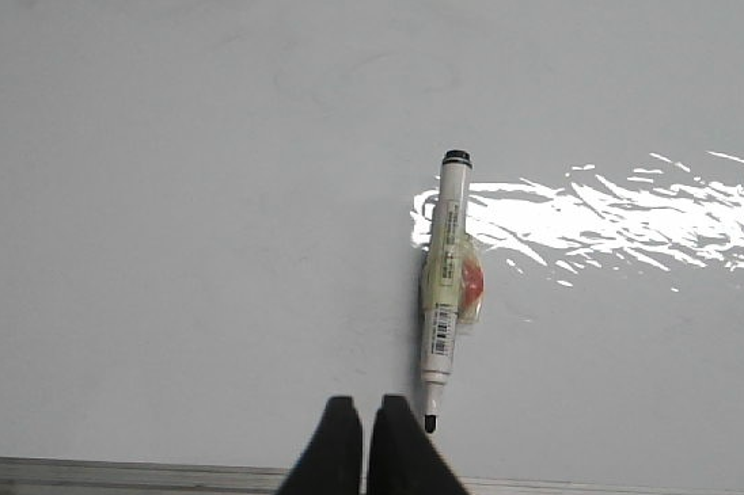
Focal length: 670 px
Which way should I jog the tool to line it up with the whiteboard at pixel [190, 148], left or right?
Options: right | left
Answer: left
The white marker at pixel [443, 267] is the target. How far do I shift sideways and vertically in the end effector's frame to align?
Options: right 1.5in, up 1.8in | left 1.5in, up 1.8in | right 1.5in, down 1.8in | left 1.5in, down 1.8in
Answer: right 1.5in, down 1.8in
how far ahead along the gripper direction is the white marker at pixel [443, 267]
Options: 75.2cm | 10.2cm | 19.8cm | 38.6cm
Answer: 19.8cm
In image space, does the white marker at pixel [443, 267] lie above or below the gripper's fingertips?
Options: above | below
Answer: above
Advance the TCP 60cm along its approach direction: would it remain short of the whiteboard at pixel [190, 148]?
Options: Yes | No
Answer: No
